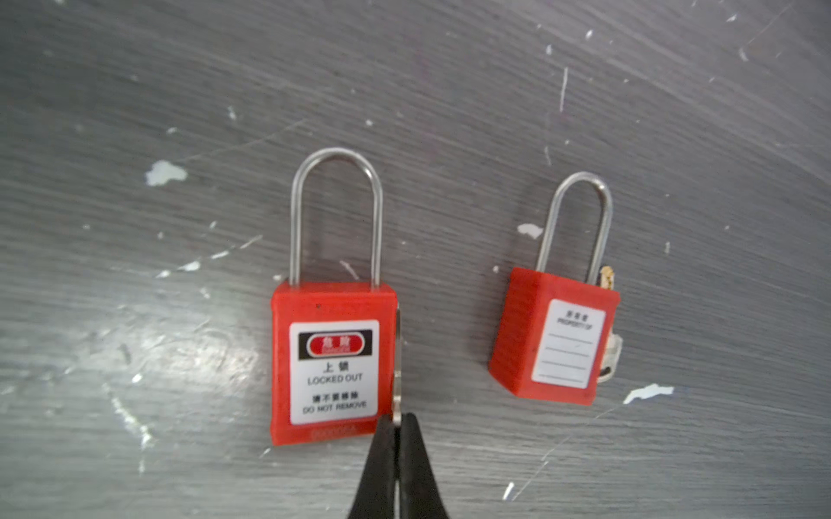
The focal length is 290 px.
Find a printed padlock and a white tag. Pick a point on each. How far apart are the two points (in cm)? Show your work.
Printed padlock: pixel (333, 319), depth ≈ 9.0 cm
White tag: pixel (333, 366), depth ≈ 9.1 cm
Difference across the image ≈ 1.4 cm
Depth difference = 9.1 − 9.0 = 0.1 cm
Total distance = √(difference across the image² + depth difference²) = √(1.4² + 0.1²) = 1.4 cm
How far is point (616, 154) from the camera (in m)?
0.133
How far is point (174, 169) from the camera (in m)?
0.092
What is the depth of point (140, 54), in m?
0.087
